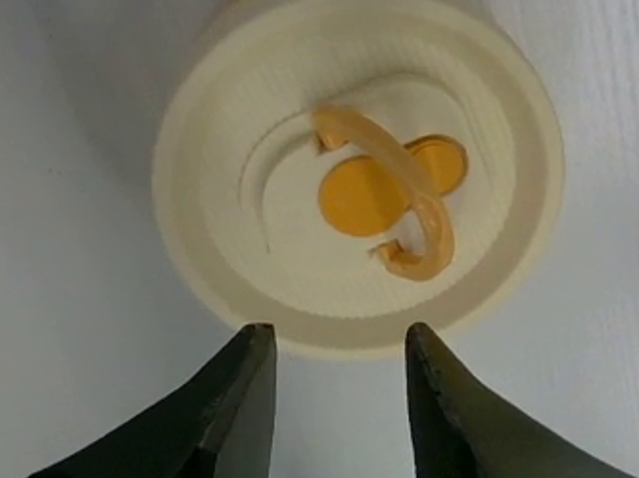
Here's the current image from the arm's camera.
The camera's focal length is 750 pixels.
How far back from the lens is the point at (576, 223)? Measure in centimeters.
29.0 centimeters.
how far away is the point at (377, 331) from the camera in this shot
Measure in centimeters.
I'd say 23.4 centimeters.
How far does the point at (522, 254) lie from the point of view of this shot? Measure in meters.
About 0.220 meters from the camera.
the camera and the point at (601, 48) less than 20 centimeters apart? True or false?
false
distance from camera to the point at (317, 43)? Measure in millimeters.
That's 191 millimeters.
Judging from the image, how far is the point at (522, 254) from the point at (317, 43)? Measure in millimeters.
Best guess: 86 millimeters.
